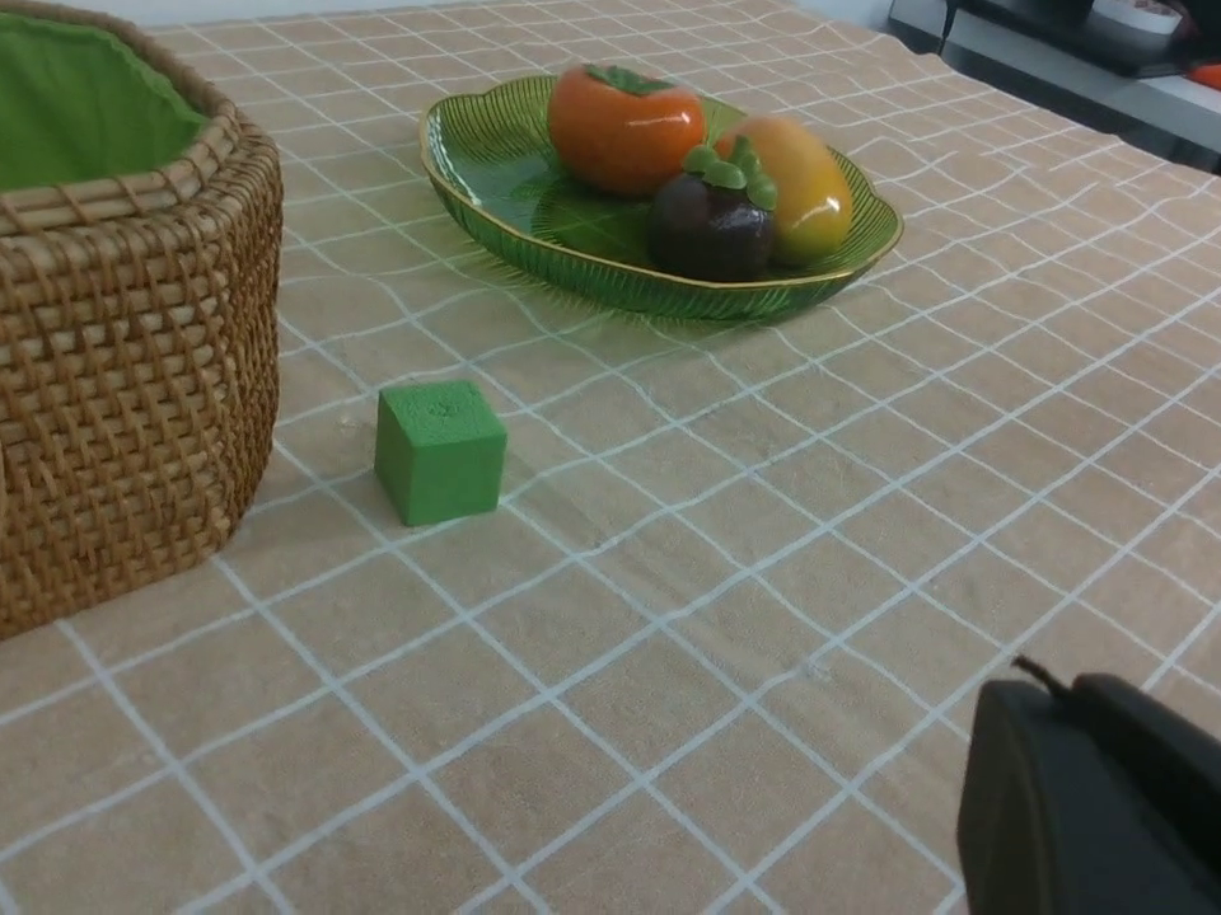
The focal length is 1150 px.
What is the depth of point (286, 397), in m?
0.460
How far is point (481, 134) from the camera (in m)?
0.645
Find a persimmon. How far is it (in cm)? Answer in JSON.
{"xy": [626, 118], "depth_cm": 60.2}
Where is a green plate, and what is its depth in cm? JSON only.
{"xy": [524, 207], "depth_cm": 63.2}
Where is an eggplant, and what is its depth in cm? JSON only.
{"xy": [710, 220], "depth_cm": 55.0}
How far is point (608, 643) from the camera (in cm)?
37.6
